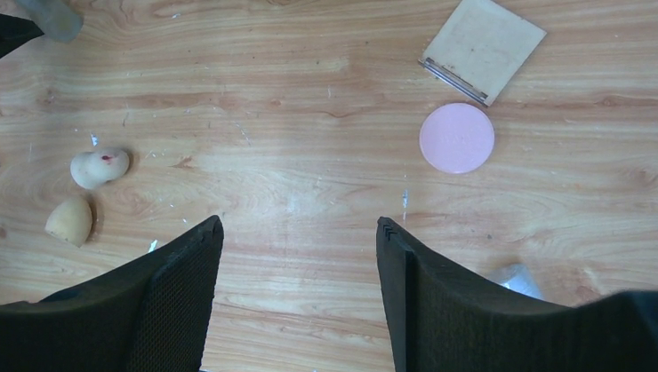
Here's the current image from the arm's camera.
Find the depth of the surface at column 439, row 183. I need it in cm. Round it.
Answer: 31 centimetres
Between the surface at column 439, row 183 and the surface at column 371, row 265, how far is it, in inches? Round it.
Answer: 4 inches
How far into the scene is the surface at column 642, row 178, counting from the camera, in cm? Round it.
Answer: 28 centimetres
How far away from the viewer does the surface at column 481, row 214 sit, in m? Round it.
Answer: 0.31 metres
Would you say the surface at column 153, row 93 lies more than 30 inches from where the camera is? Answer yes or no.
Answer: no
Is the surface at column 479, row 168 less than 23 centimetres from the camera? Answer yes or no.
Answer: no
